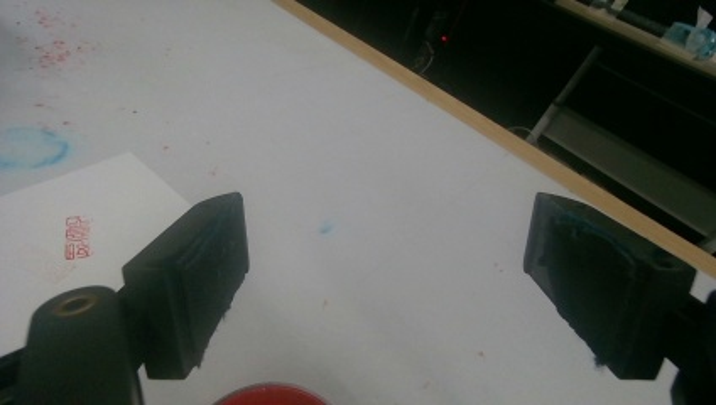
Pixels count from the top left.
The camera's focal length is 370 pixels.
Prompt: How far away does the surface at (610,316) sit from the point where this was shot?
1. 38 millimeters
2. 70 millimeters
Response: 2

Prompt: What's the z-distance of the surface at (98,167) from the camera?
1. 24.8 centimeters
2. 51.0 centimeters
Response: 1

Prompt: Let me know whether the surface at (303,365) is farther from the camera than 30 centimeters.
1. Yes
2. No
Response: 2

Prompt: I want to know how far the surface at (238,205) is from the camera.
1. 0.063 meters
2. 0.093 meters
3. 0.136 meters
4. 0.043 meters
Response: 2

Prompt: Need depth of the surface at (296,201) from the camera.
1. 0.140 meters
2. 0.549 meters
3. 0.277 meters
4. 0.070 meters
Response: 3

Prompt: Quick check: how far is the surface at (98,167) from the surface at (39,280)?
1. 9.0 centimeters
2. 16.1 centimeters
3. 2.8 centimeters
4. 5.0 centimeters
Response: 1

